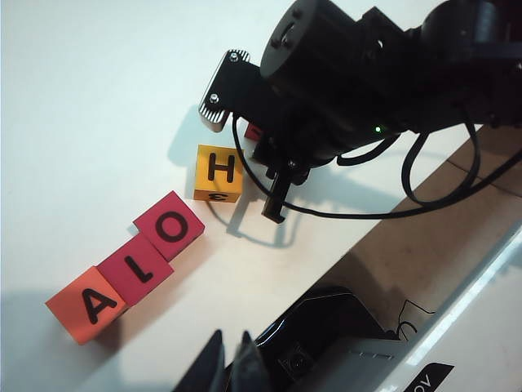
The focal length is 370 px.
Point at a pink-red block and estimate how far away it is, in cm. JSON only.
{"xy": [169, 224], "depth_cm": 37.5}
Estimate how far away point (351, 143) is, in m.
0.300
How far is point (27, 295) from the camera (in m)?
0.380
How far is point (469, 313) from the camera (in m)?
0.490
